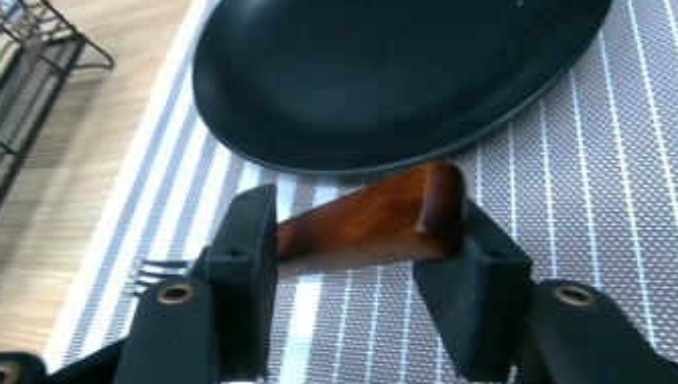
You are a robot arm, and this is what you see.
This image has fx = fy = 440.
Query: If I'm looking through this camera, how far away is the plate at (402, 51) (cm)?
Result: 23.0
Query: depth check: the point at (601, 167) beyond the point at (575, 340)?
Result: yep
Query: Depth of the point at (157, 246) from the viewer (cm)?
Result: 23.0
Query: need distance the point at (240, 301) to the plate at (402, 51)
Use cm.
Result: 18.4
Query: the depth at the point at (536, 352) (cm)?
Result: 7.3
